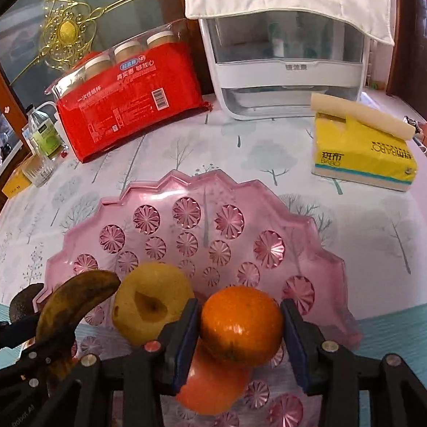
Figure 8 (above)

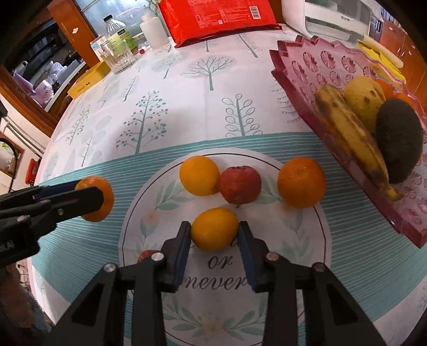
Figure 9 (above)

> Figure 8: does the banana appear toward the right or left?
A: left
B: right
A: left
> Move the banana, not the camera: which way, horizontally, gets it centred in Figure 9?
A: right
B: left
B: left
